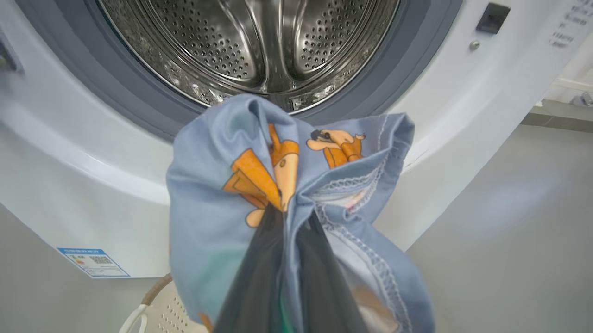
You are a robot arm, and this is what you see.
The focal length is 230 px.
Compared with the surface at (394, 217), is the surface at (89, 158) farther from the camera? Write 1 for yes and 0 for no.

0

Identify the one closer to the camera: the surface at (48, 137) or the surface at (445, 280).

The surface at (48, 137)

Please identify which of the surface at (176, 104) and the surface at (217, 64) is nearest the camera.

The surface at (176, 104)

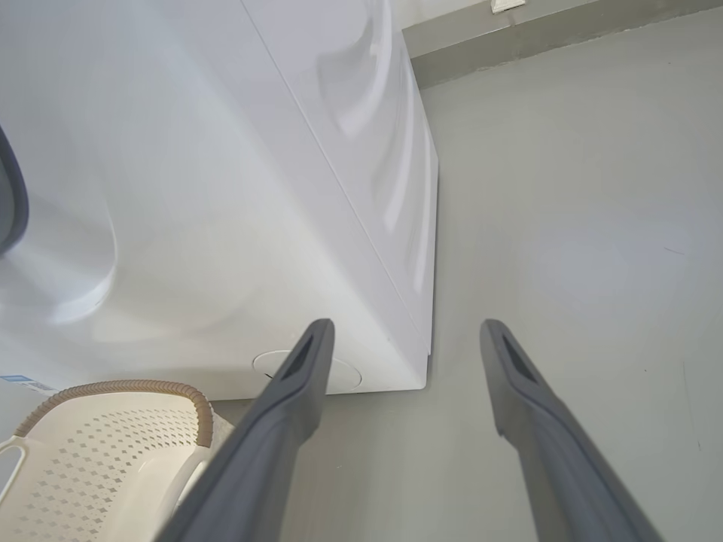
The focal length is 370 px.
Compared with the surface at (90, 258), is the surface at (589, 325) farther from the camera? Write 1 for yes and 0 for no.

1

Identify the one closer to the camera: the surface at (156, 294) or the surface at (527, 254).

The surface at (156, 294)

Please identify which of the surface at (716, 156) and the surface at (265, 136) is nearest the camera.

The surface at (265, 136)

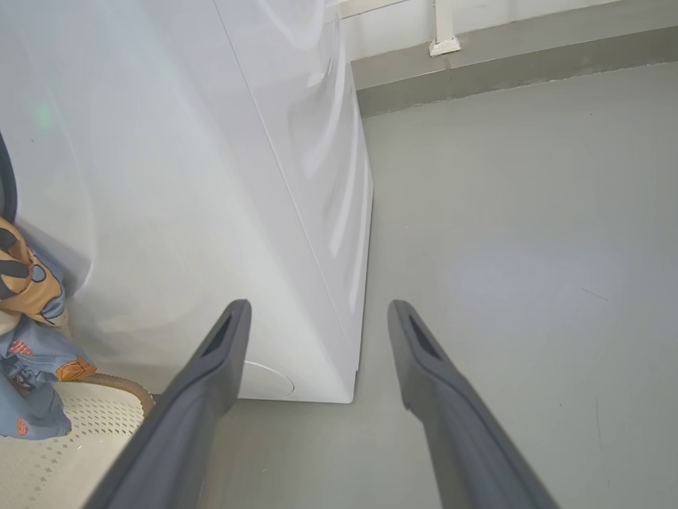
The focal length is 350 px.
Compared with the surface at (140, 24), is the surface at (647, 362) farther from the camera? Write 1 for yes and 0 for no.

1

Identify the one closer to the camera: the surface at (268, 452) or the surface at (294, 290).

The surface at (294, 290)

Please identify which of the surface at (535, 319) and the surface at (320, 20) is nearest the camera.

The surface at (320, 20)

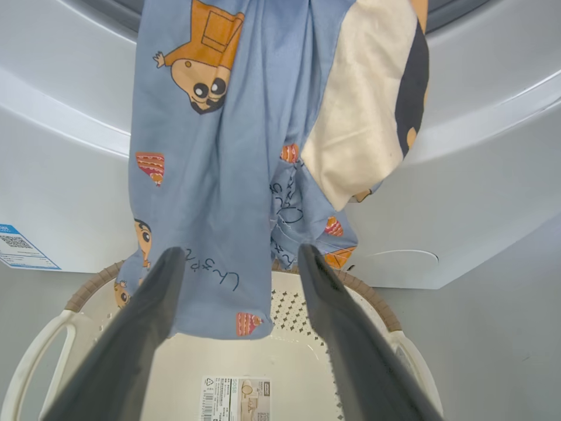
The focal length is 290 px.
Compared with the surface at (329, 99), is the surface at (31, 186) farther from the camera? Write 1 for yes and 0 for no.

1

Identify the one closer to the camera: the surface at (181, 25) or the surface at (37, 250).

The surface at (181, 25)

Please identify which of the surface at (282, 44) and the surface at (16, 292) is nearest the camera.

The surface at (282, 44)

